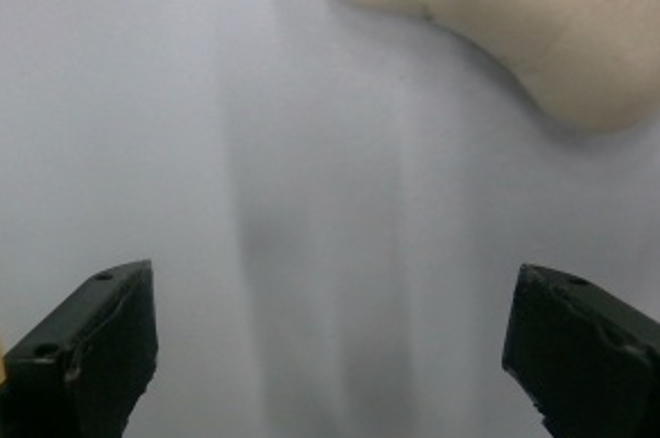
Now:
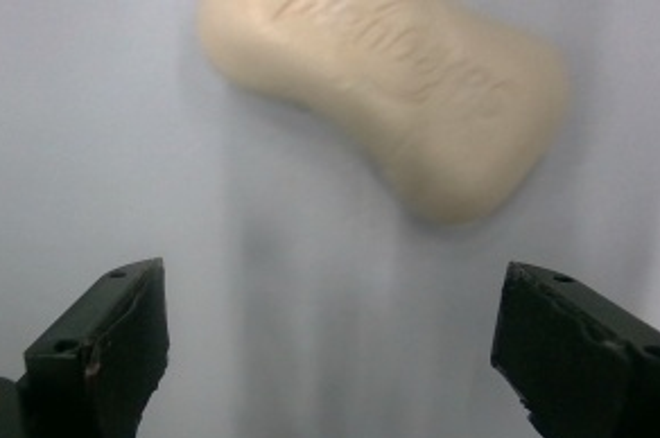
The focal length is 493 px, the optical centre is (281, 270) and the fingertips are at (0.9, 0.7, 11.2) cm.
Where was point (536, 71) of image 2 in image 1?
out of view
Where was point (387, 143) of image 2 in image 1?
[542, 36]
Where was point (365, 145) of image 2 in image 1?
[502, 52]
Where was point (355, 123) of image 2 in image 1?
[501, 16]
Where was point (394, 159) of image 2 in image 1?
[547, 55]
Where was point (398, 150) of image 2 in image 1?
[556, 42]
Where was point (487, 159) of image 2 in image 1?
out of view
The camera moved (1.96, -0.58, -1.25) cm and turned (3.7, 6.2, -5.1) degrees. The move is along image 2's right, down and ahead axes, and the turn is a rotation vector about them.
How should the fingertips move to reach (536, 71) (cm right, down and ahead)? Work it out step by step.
In image 1: out of view, so can't triangulate
Estimated depth: about 12.0 cm
Right of the camera = (x - centre x) * depth / focal length = (536 - 281) * 12.0 / 493 = 6.2 cm
Down from the camera = (y - centre y) * depth / focal length = (71 - 270) * 12.0 / 493 = -4.8 cm
From the fingertips = (right, down, depth) - fingertips = (6.2, -4.8, 12.0) - (0.9, 0.7, 11.2) = (5.3, -5.5, 0.8) cm
Between the fingers? no
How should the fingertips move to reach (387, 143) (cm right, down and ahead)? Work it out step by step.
In image 1: (542, 36)
Lens distortion: small
Without the rotation = (542, 36) rotated by (-3.7, -6.2, 5.1) degrees = (488, 104)
Parallax in x = 488 - 387 = 101 px
Pixels from centre = 488 - 281 = 207 px
Depth = (focal length * move right - pixels from centre * move ahead) / parallax = (493 * 1.96 - 207 * (-1.25)) / 101 = (966.28 - (-258.75)) / 101 = 1225.03 / 101 = 12.1 cm
Right of the camera = (x - centre x) * depth / focal length = (387 - 281) * 12.1 / 493 = 2.6 cm
Down from the camera = (y - centre y) * depth / focal length = (143 - 270) * 12.1 / 493 = -3.1 cm
From the fingertips = (right, down, depth) - fingertips = (2.6, -3.1, 12.1) - (0.9, 0.7, 11.2) = (1.7, -3.8, 0.9) cm
Between the fingers? no
